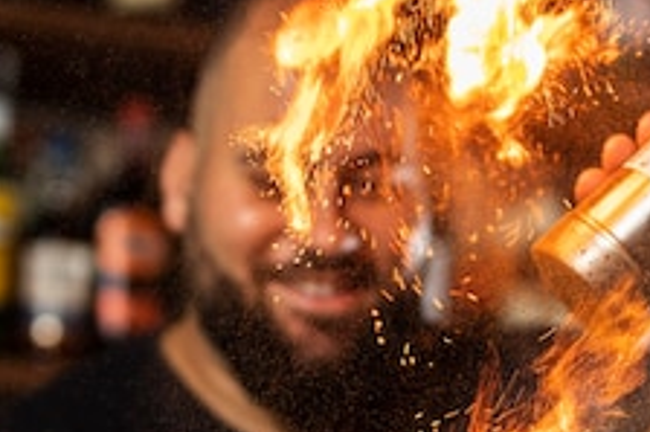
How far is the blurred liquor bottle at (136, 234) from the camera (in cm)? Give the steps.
Edge pixels: (131, 96), (131, 337)
Actual span ≈ 25.7 cm
Span in the image = 337 - 96 = 241 px
Focal length ≈ 2100 px
Distance = focal length · actual span / span in the image = 2100 · 25.7 / 241 = 223.9 cm
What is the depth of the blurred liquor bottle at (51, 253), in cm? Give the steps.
Edge pixels: (56, 128), (56, 354)
Actual span ≈ 24.7 cm
Span in the image = 354 - 128 = 226 px
Distance = focal length · actual span / span in the image = 2100 · 24.7 / 226 = 229.5 cm
